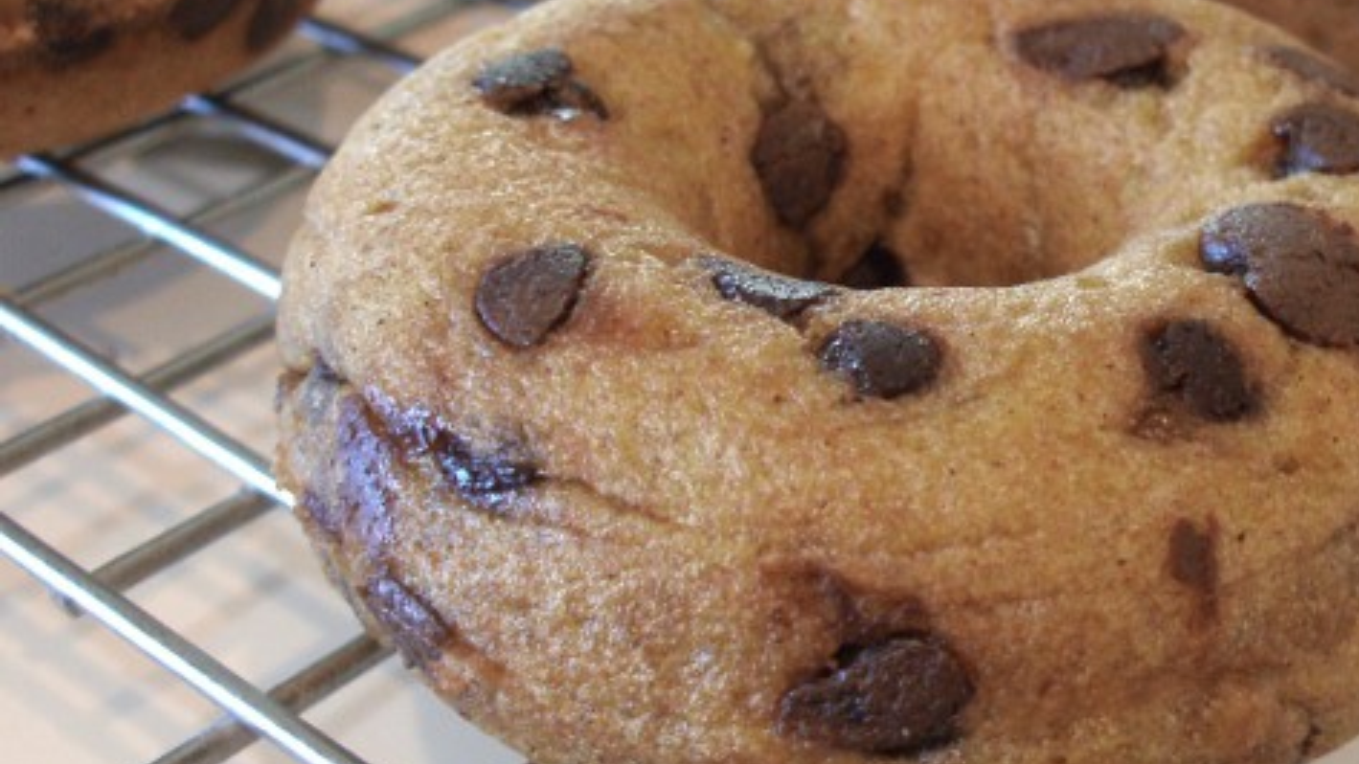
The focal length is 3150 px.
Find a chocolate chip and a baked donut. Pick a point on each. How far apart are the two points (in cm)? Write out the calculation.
Chocolate chip: pixel (883, 699), depth ≈ 18.3 cm
Baked donut: pixel (906, 397), depth ≈ 18.9 cm
Difference in the image plane ≈ 1.7 cm
Depth difference = 18.9 - 18.3 = 0.6 cm
Total distance = √(difference in the image plane² + depth difference²) = √(1.7² + 0.6²) = 1.8 cm
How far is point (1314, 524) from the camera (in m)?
0.191
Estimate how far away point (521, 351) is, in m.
0.193
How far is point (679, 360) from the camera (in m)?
0.191
